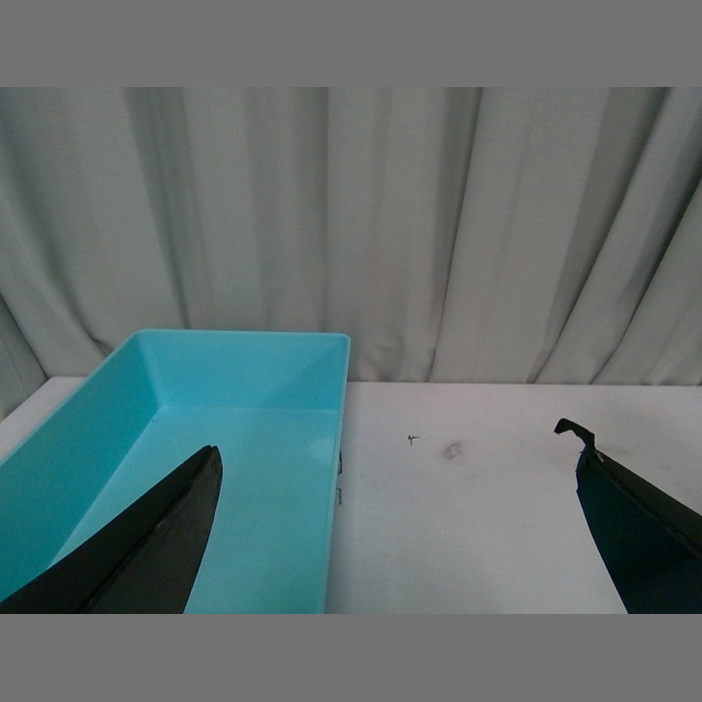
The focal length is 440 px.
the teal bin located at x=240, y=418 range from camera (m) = 0.51
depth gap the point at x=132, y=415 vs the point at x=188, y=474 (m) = 0.39
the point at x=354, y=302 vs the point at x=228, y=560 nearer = point at x=228, y=560
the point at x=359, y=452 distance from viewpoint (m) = 0.47
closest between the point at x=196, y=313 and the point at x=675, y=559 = point at x=675, y=559
